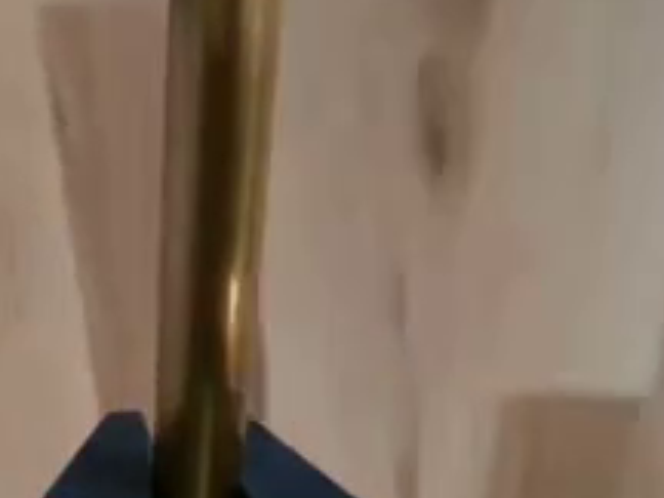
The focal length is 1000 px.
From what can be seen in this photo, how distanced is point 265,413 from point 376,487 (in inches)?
1.46

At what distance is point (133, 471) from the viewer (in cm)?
8.7

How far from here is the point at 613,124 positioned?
0.216 m

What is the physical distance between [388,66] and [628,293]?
76mm

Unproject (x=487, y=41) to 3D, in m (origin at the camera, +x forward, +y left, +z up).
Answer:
(0.206, -0.028, 0.040)

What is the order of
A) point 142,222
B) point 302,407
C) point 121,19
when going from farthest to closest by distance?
point 302,407 > point 142,222 > point 121,19

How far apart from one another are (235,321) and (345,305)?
0.157 meters

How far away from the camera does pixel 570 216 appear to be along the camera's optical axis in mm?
227

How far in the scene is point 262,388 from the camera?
0.815 ft

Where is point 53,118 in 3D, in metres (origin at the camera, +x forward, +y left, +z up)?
(0.208, 0.059, 0.028)

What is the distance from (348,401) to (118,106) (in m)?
0.094

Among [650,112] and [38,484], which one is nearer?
[650,112]

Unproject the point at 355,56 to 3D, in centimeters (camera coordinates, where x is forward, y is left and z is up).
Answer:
(20.5, -0.3, 3.8)

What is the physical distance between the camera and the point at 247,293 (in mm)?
80

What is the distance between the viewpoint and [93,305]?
0.234 metres

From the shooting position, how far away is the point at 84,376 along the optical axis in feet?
0.804

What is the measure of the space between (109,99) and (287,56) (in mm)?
38

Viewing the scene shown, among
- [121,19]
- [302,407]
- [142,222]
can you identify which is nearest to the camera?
[121,19]

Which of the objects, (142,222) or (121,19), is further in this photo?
(142,222)

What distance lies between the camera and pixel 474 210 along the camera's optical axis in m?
0.225

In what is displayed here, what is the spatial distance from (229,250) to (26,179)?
5.94 inches

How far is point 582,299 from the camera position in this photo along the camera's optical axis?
0.781ft

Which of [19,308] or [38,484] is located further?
[38,484]
